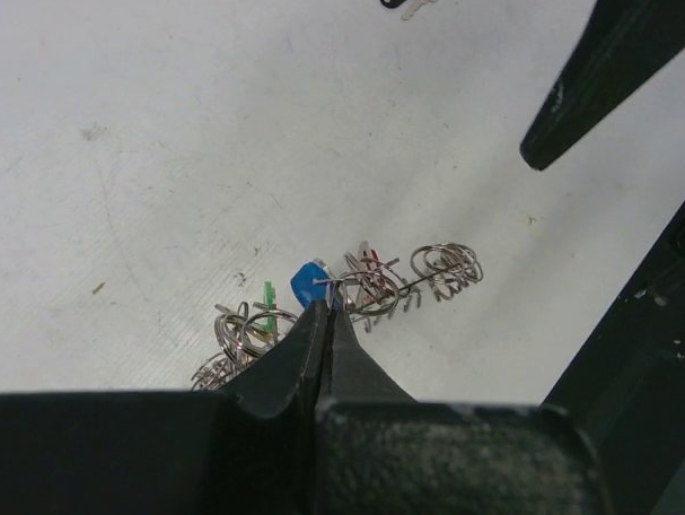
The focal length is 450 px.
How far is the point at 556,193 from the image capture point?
0.411 meters

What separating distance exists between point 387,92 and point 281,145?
10.9 centimetres

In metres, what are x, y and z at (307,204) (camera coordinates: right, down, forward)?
(-0.030, -0.045, 0.381)

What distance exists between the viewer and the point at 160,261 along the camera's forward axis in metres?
0.359

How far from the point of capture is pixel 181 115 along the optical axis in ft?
1.242

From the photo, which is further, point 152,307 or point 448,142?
point 448,142

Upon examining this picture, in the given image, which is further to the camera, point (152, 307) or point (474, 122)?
point (474, 122)

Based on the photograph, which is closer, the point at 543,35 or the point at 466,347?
the point at 466,347

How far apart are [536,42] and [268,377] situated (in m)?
0.463

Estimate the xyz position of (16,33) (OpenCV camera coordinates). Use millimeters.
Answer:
(-274, -188, 371)

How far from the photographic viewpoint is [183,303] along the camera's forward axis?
357mm

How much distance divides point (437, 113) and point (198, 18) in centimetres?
23.0

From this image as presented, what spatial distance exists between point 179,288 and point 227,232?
0.195ft

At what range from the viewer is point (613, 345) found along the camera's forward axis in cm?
39.7

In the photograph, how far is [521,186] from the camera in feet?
1.337

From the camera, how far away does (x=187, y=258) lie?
36.2 centimetres

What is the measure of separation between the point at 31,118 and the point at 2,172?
0.050 m

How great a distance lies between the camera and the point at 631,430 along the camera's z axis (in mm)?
388

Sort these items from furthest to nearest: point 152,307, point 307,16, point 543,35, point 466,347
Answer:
point 543,35, point 307,16, point 466,347, point 152,307

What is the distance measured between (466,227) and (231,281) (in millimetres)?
209

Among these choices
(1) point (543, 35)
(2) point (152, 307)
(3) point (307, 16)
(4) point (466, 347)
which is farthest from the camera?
(1) point (543, 35)

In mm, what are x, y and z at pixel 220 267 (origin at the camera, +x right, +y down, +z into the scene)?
(-100, 8, 365)

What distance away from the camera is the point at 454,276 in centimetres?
38.8
